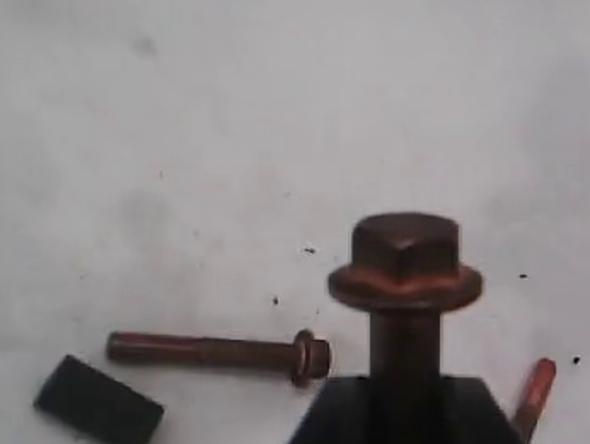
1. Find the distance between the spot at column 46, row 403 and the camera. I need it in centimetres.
25.8cm
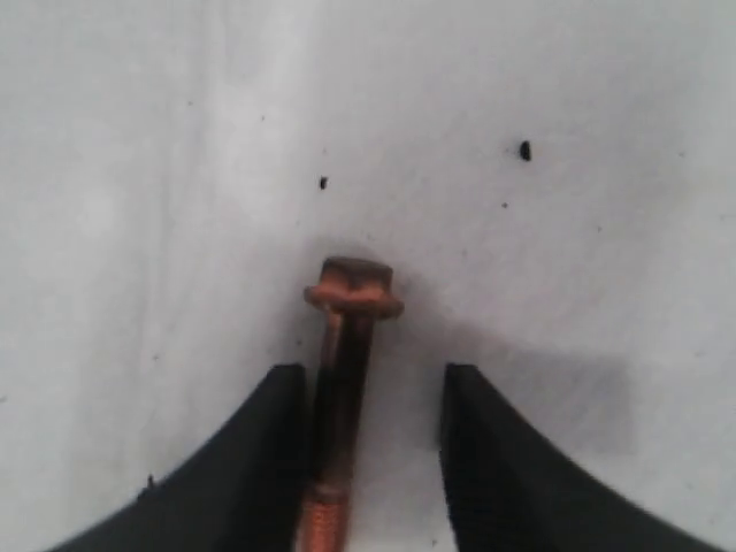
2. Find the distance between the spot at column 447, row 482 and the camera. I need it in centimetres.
11.1cm
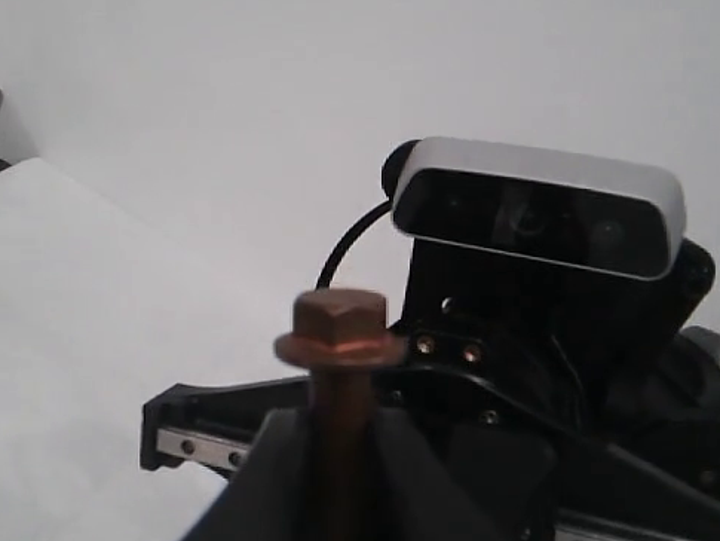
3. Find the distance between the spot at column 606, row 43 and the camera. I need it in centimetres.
64.3cm
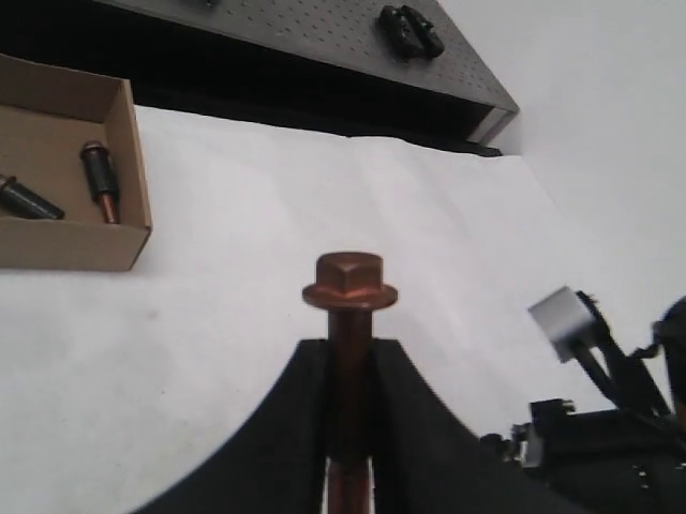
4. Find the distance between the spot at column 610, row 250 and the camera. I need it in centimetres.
78.9cm
